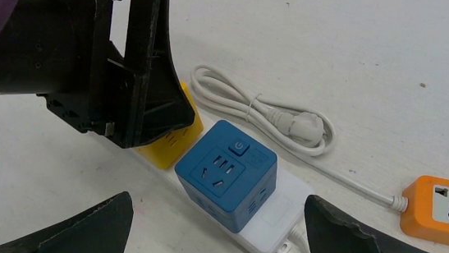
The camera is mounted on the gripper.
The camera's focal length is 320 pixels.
**Question:** In 3D, how far are the fingertips from the blue adapter at x=226, y=173?
**Answer:** 9.4cm

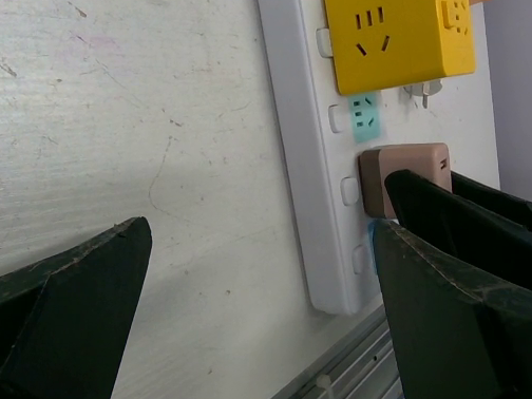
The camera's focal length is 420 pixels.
**Question:** In 3D, how far are the fingertips from the white power strip at x=288, y=83?
**Answer:** 10.7cm

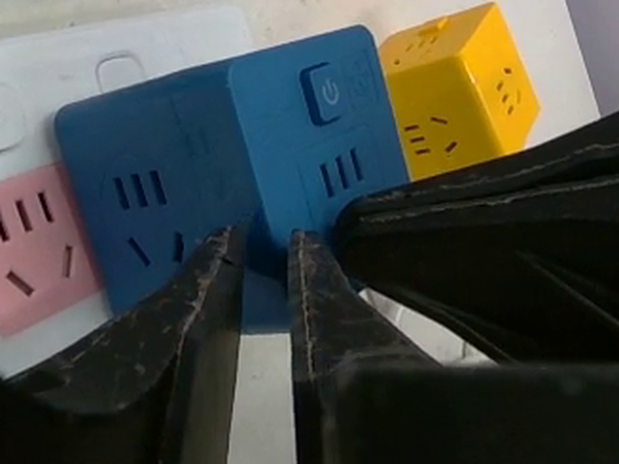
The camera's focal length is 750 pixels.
**Question:** In 3D, how far are the fingertips from the blue cube plug?
**Answer:** 1.9cm

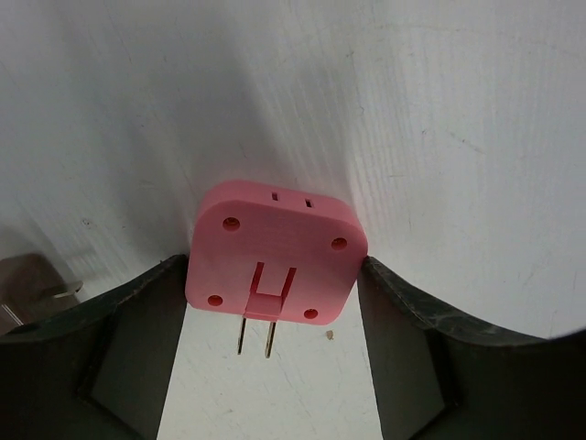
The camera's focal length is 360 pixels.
**Question:** In 3D, how far are the fingertips from the pink plug at x=275, y=243?
**Answer:** 2.2cm

